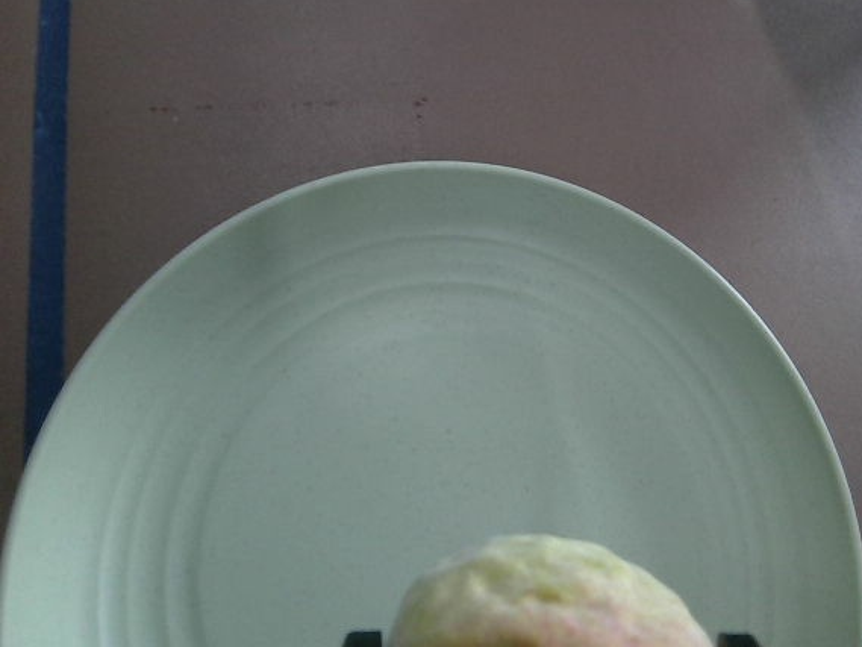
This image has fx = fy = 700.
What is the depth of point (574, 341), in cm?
23.4
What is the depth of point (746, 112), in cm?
30.0
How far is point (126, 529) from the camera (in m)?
0.181
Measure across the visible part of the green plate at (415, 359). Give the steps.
Real size ≈ 21.3 cm
Edge pixels: (56, 404), (814, 404)
Size in the image = 814 − 56 = 758 px
